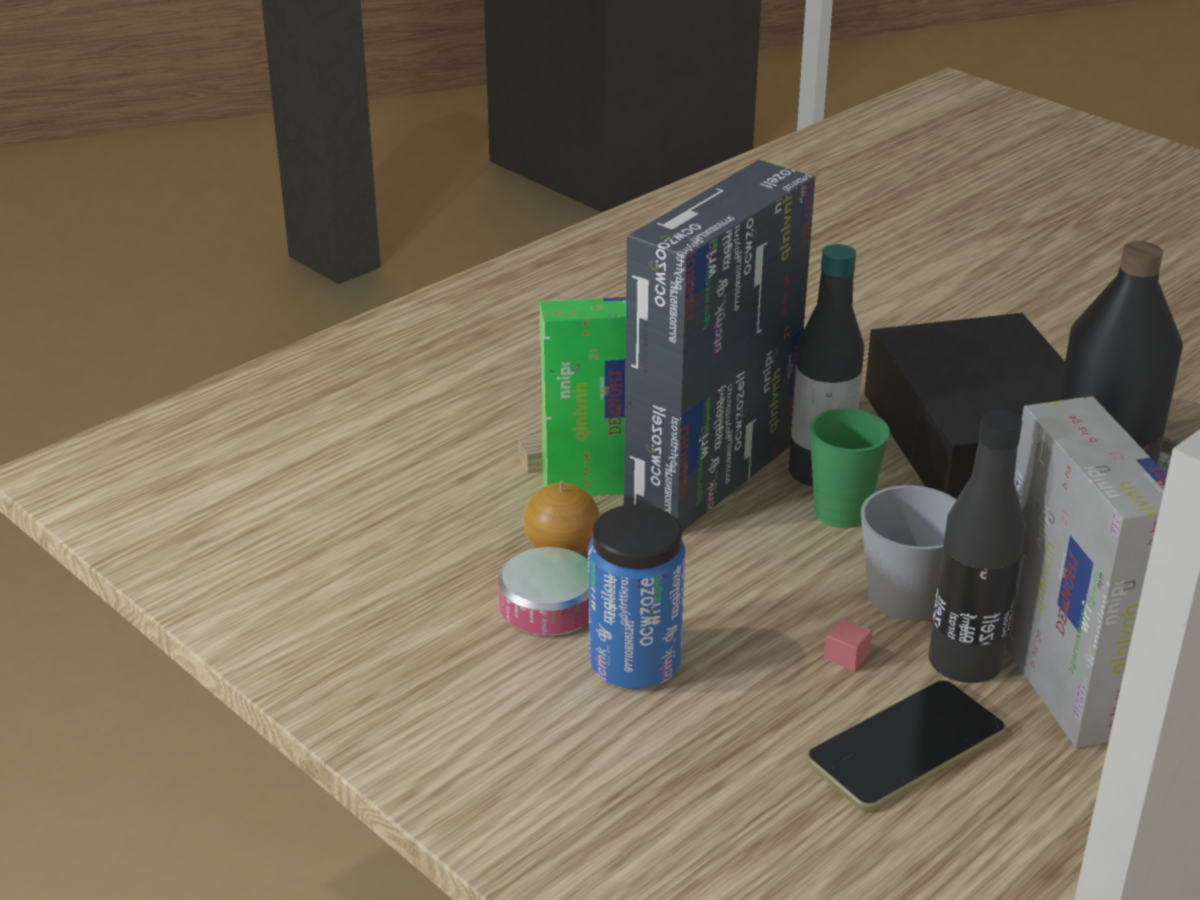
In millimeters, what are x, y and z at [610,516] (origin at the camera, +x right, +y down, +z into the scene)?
(8, 52, 1362)

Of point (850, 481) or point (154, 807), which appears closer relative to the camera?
point (850, 481)

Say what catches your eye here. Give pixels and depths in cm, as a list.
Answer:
- cup [901, 566]: 143.1 cm
- box [1080, 559]: 129.1 cm

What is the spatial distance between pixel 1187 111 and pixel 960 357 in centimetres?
281.5

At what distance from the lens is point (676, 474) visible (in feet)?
5.032

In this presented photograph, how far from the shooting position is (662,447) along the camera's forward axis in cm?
153.0

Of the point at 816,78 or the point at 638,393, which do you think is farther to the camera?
the point at 816,78

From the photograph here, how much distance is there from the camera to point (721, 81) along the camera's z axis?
3799 millimetres

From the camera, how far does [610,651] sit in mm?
1376

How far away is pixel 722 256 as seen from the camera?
146.0 centimetres

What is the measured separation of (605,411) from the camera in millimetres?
1571

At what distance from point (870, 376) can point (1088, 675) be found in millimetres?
513

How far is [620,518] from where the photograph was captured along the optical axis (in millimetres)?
1360

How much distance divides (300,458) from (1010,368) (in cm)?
68.3

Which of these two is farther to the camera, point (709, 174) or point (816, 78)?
point (816, 78)

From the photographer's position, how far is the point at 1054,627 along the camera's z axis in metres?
1.348

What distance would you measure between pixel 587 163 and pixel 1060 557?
2.491 m

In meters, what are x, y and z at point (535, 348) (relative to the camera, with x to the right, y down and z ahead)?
(-0.068, -0.107, 1.849)
